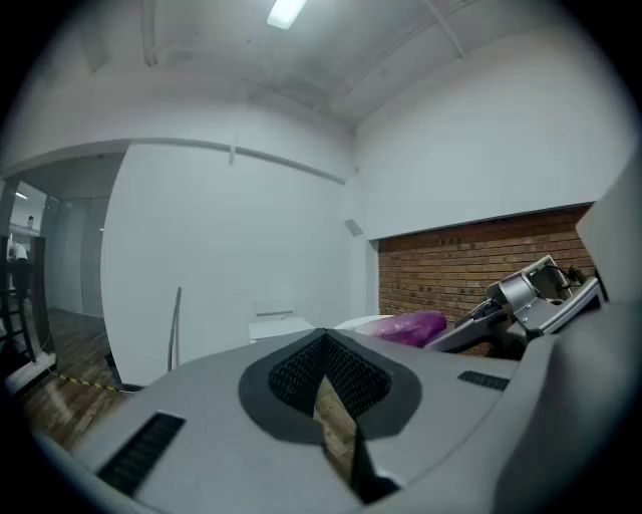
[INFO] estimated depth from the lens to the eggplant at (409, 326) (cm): 17.4
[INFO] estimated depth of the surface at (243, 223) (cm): 111.2
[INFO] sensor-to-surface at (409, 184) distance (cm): 118.5
